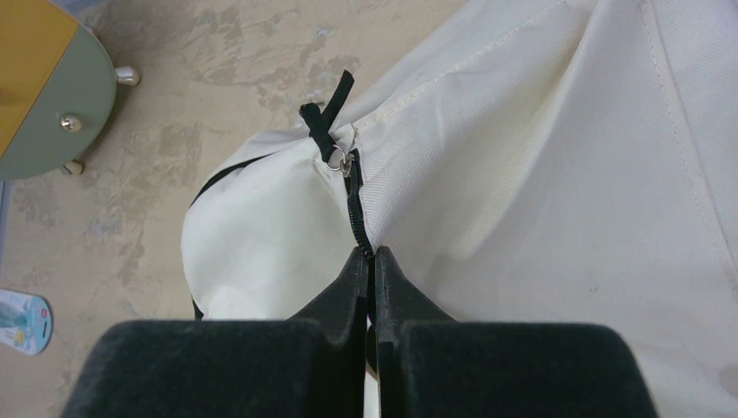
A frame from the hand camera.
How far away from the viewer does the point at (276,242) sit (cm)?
25.0 cm, roughly.

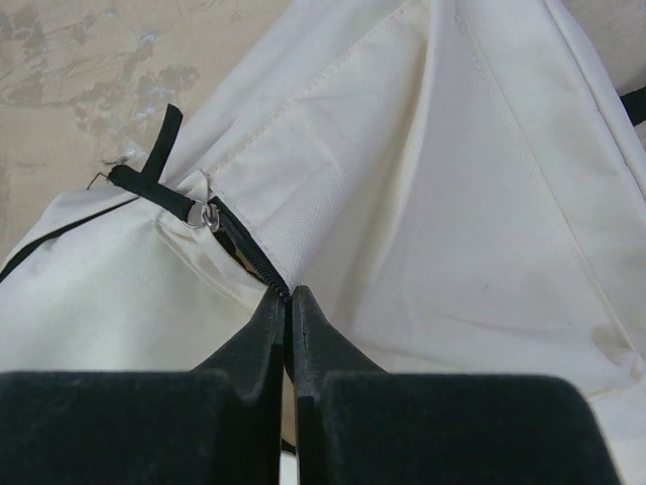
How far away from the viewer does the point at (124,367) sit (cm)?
22.6 cm, roughly.

